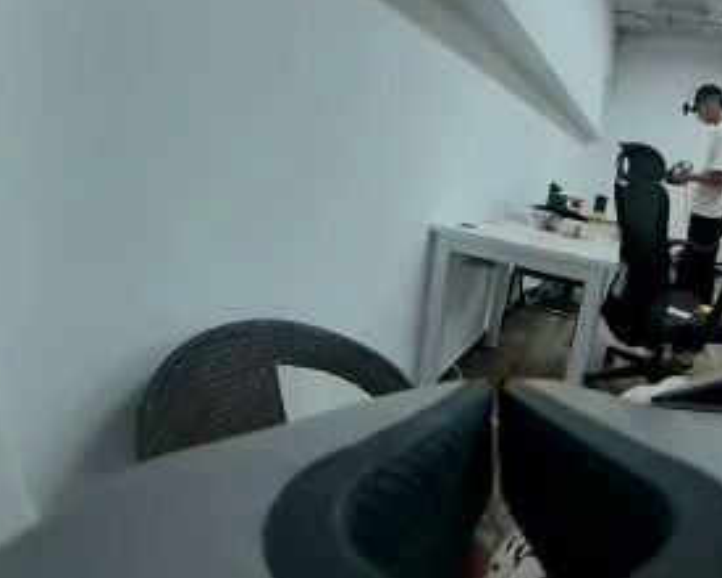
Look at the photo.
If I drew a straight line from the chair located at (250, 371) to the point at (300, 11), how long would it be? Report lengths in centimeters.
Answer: 66.1 cm
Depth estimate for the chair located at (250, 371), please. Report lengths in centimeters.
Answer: That's 75.3 cm.
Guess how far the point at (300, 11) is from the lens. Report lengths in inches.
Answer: 25.4 in from the camera.
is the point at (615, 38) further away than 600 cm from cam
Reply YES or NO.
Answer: NO
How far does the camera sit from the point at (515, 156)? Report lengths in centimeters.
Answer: That's 185.3 cm.
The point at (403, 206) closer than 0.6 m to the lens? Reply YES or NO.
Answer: NO
